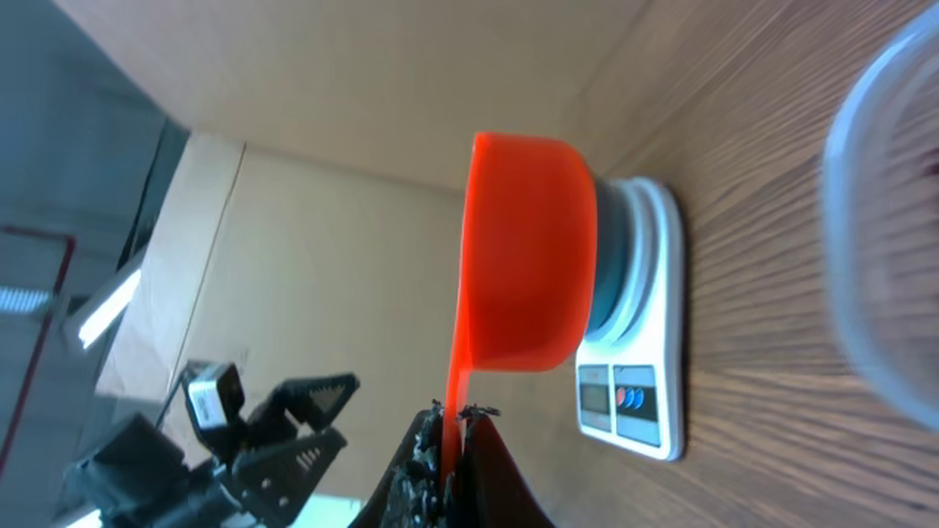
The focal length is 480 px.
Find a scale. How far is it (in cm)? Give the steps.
Location: (631, 415)
Edges: (629, 179), (629, 449)
Size in the image = 449 - 179 = 270 px
True size ≈ 20.9 cm
Distance from the camera = focal length · true size / size in the image = 480 · 20.9 / 270 = 37.2 cm
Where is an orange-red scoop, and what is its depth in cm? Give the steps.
Location: (530, 214)
Edges: (457, 307), (587, 320)
Size in the image = √((587 - 457)² + (320 - 307)²) = 131 px
True size ≈ 3.0 cm
Distance from the camera = focal length · true size / size in the image = 480 · 3.0 / 131 = 11.0 cm
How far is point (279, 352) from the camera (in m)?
1.12
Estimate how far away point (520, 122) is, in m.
0.81
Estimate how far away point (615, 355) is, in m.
0.39
